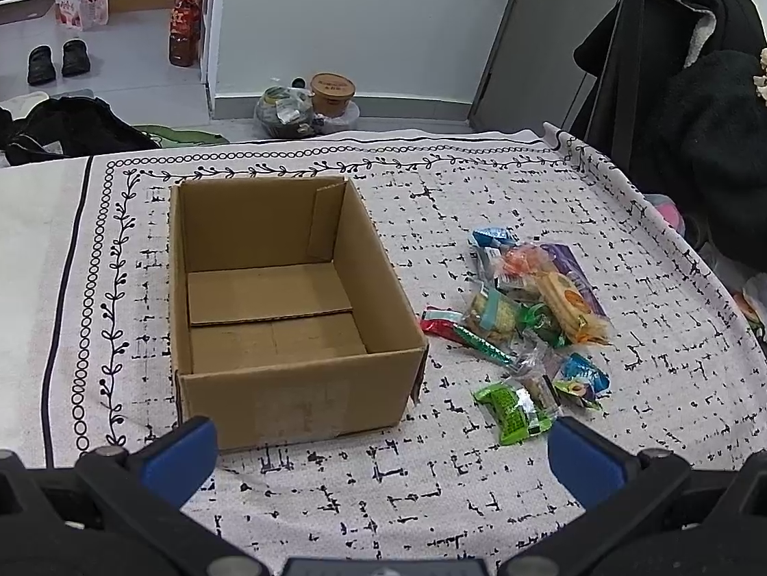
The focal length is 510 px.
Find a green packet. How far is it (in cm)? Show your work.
Position in the image: (509, 411)
Opposite edges: (498, 382), (528, 438)
Apparent span = √((528 − 498)² + (438 − 382)²) = 64 px
True span ≈ 5.3 cm
Distance = focal length × true span ÷ apparent span = 510 × 5.3 ÷ 64 = 42.2 cm
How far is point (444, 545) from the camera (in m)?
0.320
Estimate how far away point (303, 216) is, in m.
0.463
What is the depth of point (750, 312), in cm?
61.5
